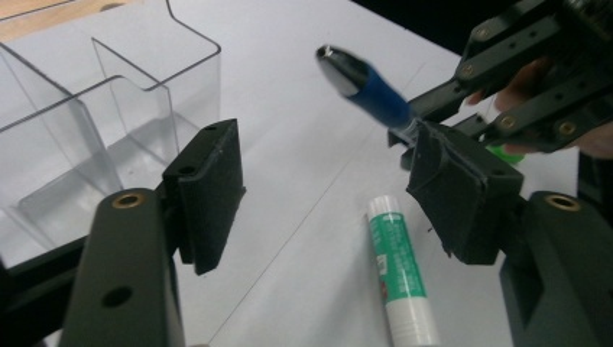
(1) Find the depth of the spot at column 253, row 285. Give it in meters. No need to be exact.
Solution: The camera is 0.19 m from the spot at column 253, row 285.
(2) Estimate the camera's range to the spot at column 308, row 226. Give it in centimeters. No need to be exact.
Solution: 22 cm from the camera.
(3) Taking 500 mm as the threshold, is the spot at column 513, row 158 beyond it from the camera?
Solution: no
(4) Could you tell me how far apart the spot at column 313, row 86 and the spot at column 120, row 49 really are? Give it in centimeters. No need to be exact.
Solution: Estimated: 18 cm.
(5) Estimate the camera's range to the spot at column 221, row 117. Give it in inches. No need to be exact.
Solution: Maybe 10 in.
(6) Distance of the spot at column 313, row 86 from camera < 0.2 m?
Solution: no
